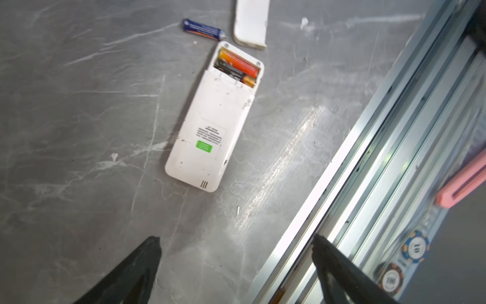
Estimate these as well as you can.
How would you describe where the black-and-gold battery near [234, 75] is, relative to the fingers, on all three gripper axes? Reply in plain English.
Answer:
0 mm to the left, 73 mm up and 127 mm forward in the gripper frame.
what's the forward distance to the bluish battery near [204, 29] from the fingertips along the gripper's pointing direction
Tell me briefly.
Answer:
148 mm in the pointing direction.
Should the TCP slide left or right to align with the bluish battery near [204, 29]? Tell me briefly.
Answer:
Left, no doubt.
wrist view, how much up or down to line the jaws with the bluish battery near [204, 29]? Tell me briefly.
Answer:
112 mm up relative to the gripper axis.
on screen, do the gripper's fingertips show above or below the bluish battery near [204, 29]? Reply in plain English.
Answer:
In the picture, the gripper's fingertips are below the bluish battery near [204, 29].
